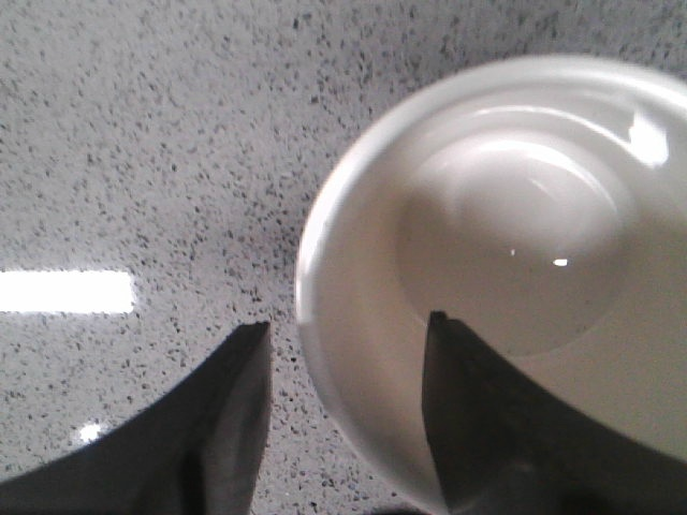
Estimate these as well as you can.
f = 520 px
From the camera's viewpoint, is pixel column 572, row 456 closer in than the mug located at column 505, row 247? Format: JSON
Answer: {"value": true}
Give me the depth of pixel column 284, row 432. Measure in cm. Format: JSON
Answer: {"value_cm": 21.0}
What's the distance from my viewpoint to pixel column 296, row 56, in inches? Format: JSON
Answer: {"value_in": 7.7}
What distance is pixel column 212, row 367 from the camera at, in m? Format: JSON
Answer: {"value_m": 0.094}
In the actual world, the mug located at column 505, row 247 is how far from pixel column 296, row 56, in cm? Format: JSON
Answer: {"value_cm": 10.2}
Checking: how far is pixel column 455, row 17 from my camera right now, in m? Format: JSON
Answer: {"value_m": 0.182}
